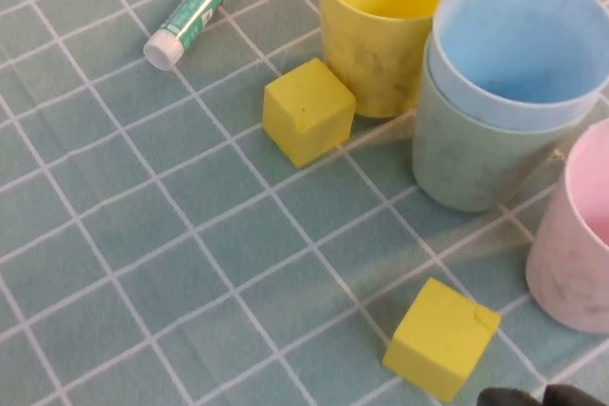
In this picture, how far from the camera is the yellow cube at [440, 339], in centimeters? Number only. 31.7
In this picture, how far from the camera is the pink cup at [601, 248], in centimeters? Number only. 28.8
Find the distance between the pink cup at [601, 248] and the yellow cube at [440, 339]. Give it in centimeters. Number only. 7.3
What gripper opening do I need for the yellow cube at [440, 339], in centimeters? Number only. 3.6
